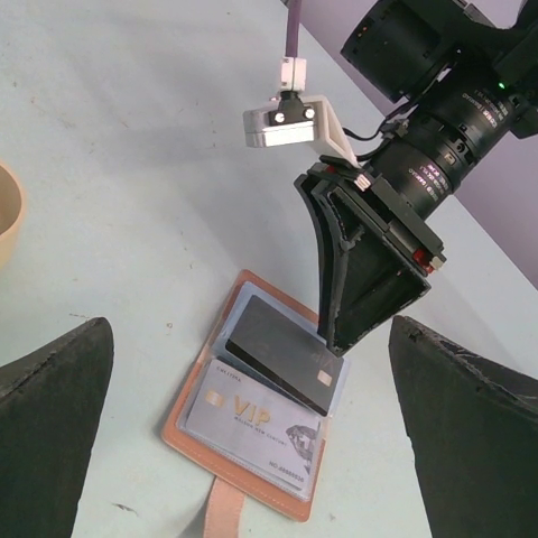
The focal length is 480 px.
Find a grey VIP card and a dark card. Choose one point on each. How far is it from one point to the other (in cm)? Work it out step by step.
Grey VIP card: pixel (258, 426), depth ≈ 30.5 cm
Dark card: pixel (278, 348), depth ≈ 34.5 cm
Offset across the image ≈ 4.6 cm
Depth offset = 34.5 − 30.5 = 4.0 cm
Straight-line distance = √(offset across the image² + depth offset²) = √(4.6² + 4.0²) = 6.1 cm
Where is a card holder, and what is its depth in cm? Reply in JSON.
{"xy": [224, 465], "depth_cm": 28.1}
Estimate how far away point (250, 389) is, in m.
0.318
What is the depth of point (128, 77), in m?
0.458
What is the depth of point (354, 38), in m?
0.308
